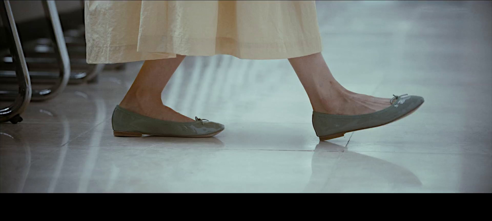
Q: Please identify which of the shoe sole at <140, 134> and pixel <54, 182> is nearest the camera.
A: Pixel <54, 182>.
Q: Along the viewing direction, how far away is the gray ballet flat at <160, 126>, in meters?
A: About 1.69m.
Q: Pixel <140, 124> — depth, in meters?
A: About 1.69m.
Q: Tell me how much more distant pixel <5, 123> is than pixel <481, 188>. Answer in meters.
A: About 0.52m.
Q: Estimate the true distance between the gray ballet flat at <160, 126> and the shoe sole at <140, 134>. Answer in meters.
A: About 0.05m.
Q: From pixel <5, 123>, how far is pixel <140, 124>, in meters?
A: About 0.40m.
